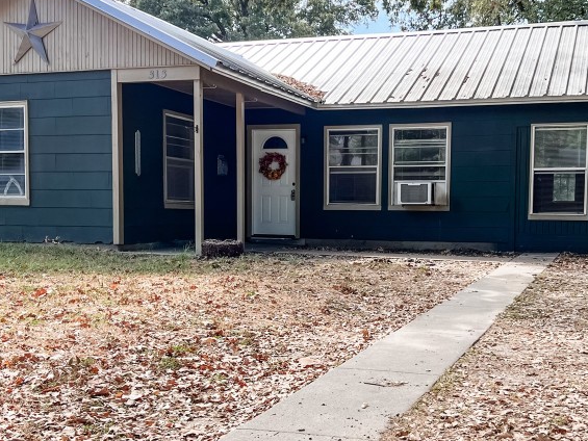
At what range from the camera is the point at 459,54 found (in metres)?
15.7

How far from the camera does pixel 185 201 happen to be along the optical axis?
14.3m

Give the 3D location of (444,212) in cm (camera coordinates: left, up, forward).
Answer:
(-281, 14, 1410)

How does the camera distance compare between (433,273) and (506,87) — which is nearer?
(433,273)

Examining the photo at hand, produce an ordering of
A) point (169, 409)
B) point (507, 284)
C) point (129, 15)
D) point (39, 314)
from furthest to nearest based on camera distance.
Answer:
point (129, 15) > point (507, 284) > point (39, 314) > point (169, 409)

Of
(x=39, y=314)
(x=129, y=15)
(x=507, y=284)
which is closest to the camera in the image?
(x=39, y=314)

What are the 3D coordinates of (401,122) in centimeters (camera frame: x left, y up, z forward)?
(-201, 183, 1432)

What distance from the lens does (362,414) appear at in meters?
3.99

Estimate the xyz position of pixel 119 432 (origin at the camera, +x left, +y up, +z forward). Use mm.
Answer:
(882, -1073, 3888)

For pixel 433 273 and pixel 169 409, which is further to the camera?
pixel 433 273

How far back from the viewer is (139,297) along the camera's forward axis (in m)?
7.70

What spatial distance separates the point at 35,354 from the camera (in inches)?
211

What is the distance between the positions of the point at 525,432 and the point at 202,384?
202cm

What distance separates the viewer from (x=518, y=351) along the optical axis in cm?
554

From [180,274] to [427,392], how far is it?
223 inches

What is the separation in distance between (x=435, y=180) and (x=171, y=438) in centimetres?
1102

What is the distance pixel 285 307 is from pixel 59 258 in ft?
15.8

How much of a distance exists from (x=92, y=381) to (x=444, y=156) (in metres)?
10.4

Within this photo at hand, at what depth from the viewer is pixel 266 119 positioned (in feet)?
50.3

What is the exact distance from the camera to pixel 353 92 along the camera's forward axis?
48.0 ft

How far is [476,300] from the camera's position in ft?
26.4

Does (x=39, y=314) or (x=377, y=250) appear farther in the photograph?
(x=377, y=250)

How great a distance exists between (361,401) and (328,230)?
10811 mm
